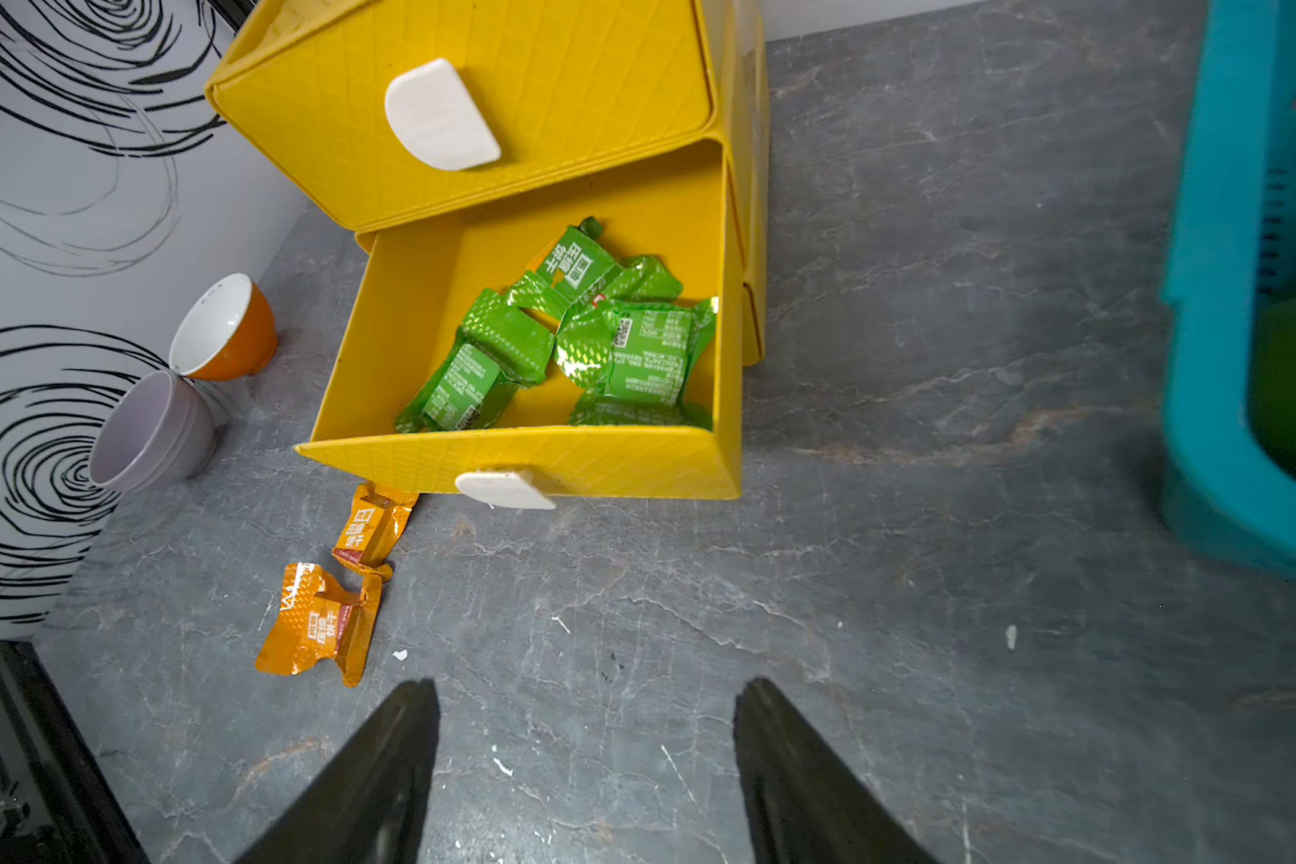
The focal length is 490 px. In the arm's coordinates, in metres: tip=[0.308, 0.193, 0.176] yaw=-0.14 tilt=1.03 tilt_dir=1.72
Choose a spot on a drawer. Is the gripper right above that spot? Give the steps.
Drawer: at (581, 69)
Where the gripper would land: (739, 711)
Gap right in the image: about 0.006 m (measured in the arm's xy plane; from this camera angle, the point appears left of the landing spot)
Gap up in the image: about 0.173 m
Image right, in the arm's axes = (cos(yaw), sin(yaw)) = (cos(-0.14), sin(-0.14)) = (0.990, -0.140)
Image up, in the arm's axes = (-sin(yaw), cos(yaw)) = (0.140, 0.990)
Move = gap right * image right + gap up * image up = 0.006 * (0.990, -0.140) + 0.173 * (0.140, 0.990) = (0.030, 0.170) m
New position = tip + move = (0.308, 0.193) + (0.030, 0.170) = (0.338, 0.363) m
Distance to move = sqrt(0.030^2 + 0.170^2) = 0.173 m
Lined up (within 0.02 m)? 0.173 >= 0.02, so no
